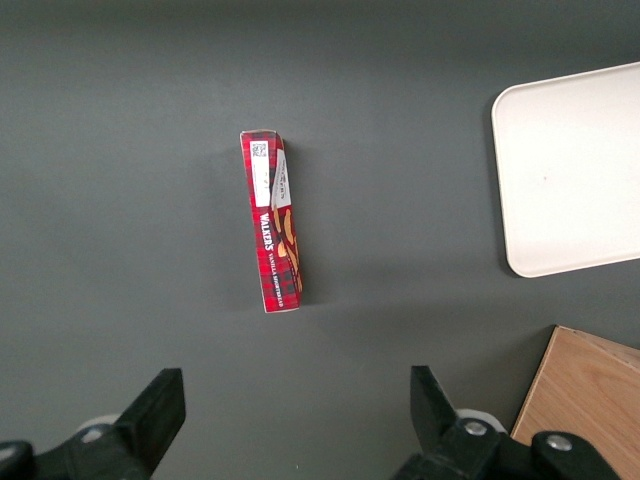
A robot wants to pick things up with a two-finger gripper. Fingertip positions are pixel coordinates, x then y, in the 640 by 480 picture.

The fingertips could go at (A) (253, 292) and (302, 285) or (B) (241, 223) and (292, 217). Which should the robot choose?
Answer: B

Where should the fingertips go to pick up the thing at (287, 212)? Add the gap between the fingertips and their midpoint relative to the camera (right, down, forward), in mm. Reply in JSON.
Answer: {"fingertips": [[243, 239], [300, 235]], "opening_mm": 69, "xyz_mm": [-62, -9, 477]}

